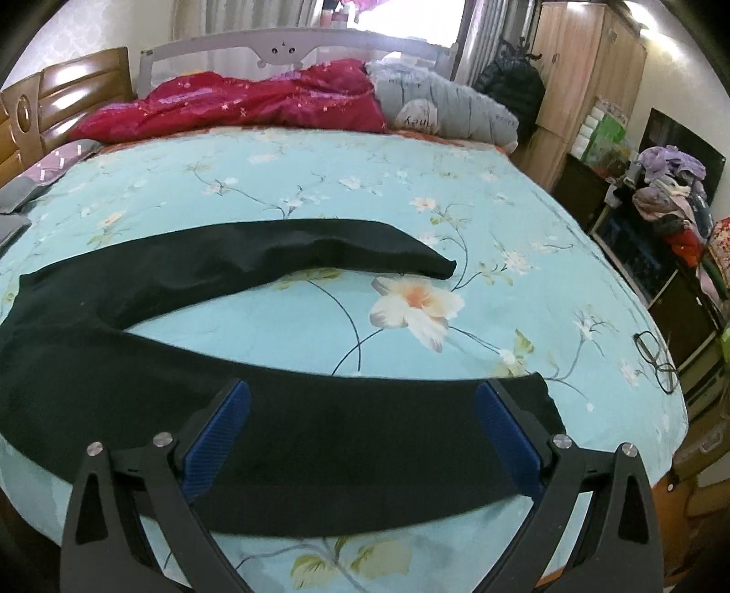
* **which nearer point 172,426 vs point 305,173:** point 172,426
* **farther of point 598,305 and point 328,517:** point 598,305
* **point 135,227 vs point 123,349 farther:** point 135,227
* **point 234,75 z distance from camera (centimeters):** 109
* **straight-line distance point 598,305 to point 123,349 (centimeters):** 59
* **true distance point 305,173 to point 328,517 (centimeters):** 53
